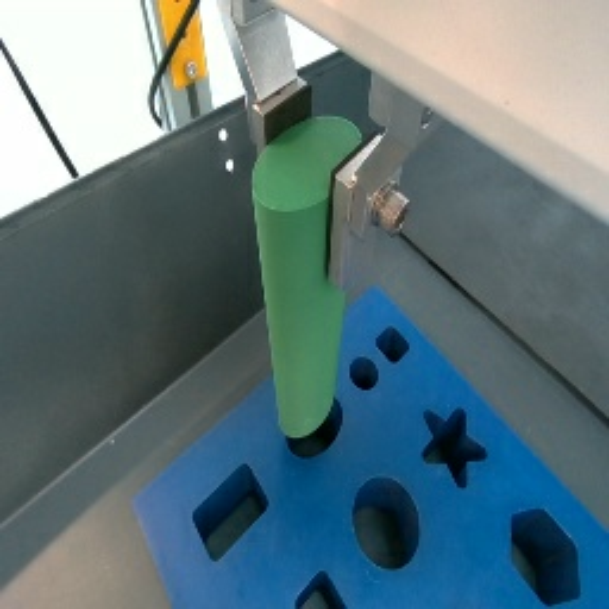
Q1. What's the distance from my viewpoint to the point at x=103, y=243?
A1. 262 mm

Q2. What's the distance from my viewpoint to the point at x=467, y=484?
A2. 248 mm

Q3. What's the distance from my viewpoint to the point at x=453, y=405?
A3. 276 mm

Q4. What's the distance from my viewpoint to the point at x=167, y=329?
A4. 316 mm

Q5. What's the distance from my viewpoint to the point at x=34, y=331?
A5. 250 mm

Q6. What's the distance from my viewpoint to the point at x=569, y=308?
A6. 340 mm

